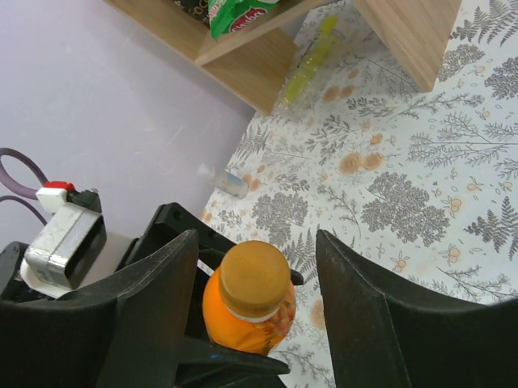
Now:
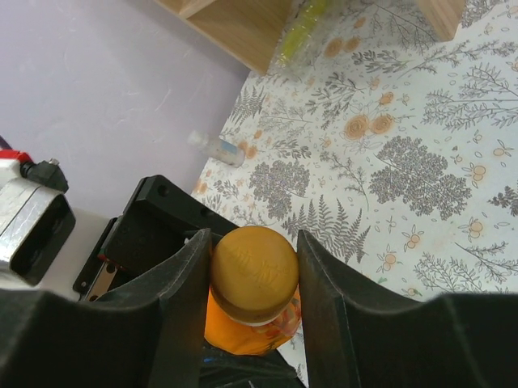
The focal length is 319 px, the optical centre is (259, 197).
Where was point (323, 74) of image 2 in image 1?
[321, 117]
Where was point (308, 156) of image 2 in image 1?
[307, 189]
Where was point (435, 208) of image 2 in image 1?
[418, 235]
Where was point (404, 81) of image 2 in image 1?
[391, 124]
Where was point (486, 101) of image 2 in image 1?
[460, 143]
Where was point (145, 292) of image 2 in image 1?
on the gripper
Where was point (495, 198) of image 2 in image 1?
[470, 227]
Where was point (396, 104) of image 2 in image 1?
[384, 144]
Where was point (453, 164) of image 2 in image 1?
[434, 197]
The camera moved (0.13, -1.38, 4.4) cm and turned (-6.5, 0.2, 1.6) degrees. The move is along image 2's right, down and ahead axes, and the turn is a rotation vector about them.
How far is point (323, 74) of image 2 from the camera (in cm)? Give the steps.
Same point in image 1: (321, 117)
Lens distortion: small
With the camera's turn undone = (321, 117) rotated by (6.5, -0.2, -1.6) degrees = (319, 76)
Disparity in x = 319 - 323 = -4 px, too small to triangulate
Estimated depth ~ 55.0 cm
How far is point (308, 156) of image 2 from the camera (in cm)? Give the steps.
Same point in image 1: (307, 189)
Lens distortion: small
With the camera's turn undone = (307, 189) rotated by (6.5, -0.2, -1.6) degrees = (306, 151)
Disparity in y = 151 - 156 = -5 px, too small to triangulate
Estimated depth ~ 51.9 cm
